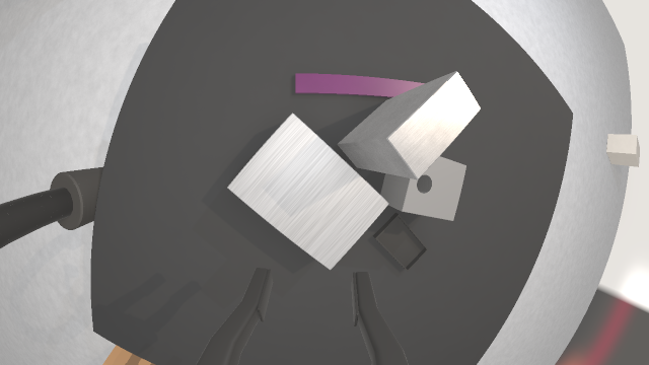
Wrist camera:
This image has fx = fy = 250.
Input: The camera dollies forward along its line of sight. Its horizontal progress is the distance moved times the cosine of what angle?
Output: 77 deg
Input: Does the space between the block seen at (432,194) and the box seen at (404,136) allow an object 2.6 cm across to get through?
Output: No
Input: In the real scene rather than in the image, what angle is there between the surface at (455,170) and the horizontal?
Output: 0 deg
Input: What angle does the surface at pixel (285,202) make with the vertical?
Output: 90 deg
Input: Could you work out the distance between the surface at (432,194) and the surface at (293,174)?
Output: 16.3 cm
